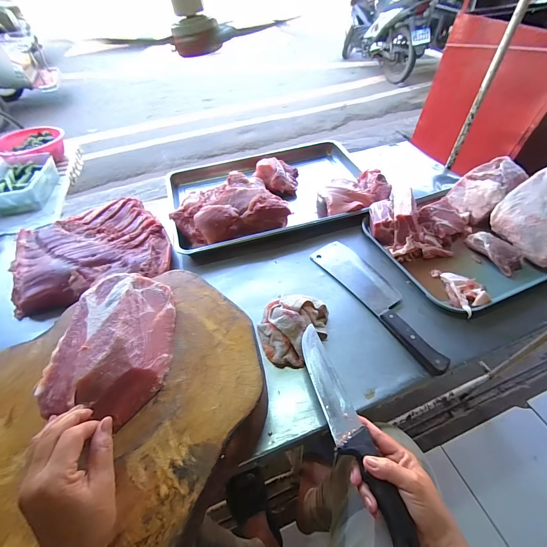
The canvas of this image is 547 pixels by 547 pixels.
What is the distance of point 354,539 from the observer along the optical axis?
389mm

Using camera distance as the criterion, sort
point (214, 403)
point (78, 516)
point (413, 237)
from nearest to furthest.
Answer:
point (78, 516), point (214, 403), point (413, 237)

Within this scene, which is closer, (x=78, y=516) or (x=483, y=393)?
(x=78, y=516)

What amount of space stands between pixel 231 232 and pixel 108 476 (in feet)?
1.710

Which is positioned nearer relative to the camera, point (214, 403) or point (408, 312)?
point (214, 403)

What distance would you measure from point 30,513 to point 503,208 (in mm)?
922

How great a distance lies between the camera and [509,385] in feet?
3.930

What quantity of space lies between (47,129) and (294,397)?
4.443 feet

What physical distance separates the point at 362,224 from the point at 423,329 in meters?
0.307

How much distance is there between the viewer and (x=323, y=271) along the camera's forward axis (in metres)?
0.660

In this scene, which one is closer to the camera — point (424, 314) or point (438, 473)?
point (424, 314)

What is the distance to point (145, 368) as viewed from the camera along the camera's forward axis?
0.388 metres

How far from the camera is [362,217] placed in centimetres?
74.3

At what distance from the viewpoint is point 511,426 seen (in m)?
1.032

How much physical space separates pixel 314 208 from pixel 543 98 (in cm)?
106.9

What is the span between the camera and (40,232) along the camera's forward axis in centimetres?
72.3

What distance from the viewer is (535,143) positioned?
1267 millimetres

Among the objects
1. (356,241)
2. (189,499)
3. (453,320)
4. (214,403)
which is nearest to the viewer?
(189,499)

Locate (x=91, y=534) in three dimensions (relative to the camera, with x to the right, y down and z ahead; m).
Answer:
(-0.165, 0.236, 0.256)

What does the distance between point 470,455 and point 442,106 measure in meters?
1.641

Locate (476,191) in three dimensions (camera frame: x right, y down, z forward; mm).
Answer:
(503, -203, 699)

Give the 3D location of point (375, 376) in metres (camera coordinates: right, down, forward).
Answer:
(0.182, 0.182, 0.502)

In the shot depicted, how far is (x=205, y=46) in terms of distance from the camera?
0.487 m
